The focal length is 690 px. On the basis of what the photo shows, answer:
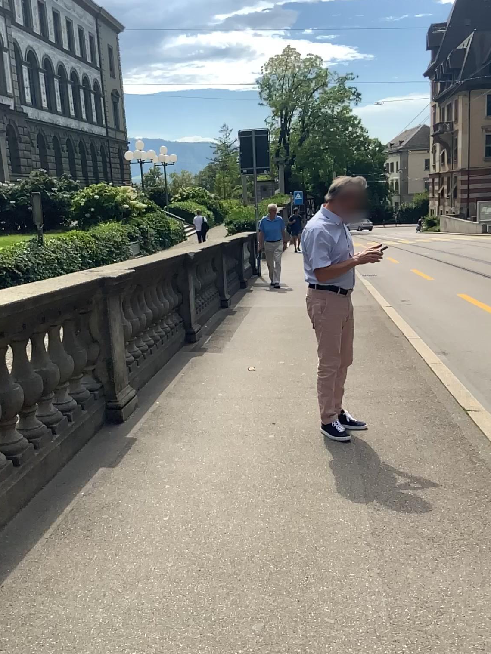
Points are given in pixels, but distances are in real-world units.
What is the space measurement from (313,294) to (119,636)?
2554mm

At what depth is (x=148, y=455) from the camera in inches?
160

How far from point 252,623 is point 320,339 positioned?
89.3 inches

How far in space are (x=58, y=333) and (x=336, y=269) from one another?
68.9 inches

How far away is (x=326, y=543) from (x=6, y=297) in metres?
1.86

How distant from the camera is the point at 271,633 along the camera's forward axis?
2377mm

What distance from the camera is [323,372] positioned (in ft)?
14.8

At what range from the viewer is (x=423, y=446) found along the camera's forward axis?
166 inches

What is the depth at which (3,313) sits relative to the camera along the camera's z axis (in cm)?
324

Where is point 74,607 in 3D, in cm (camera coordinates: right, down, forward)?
(-63, 103, 251)

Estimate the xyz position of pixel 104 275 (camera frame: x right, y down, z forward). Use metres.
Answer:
(-0.96, -0.35, 4.64)

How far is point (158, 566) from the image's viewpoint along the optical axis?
2.82m

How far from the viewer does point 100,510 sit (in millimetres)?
3329

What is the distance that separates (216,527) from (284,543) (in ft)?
1.11

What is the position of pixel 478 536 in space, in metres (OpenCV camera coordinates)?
(1.04, 0.93, 3.08)

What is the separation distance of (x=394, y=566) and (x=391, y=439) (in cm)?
155

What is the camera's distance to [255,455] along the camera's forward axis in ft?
13.3

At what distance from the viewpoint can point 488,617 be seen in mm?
2455

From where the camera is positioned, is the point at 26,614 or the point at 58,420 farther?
the point at 58,420
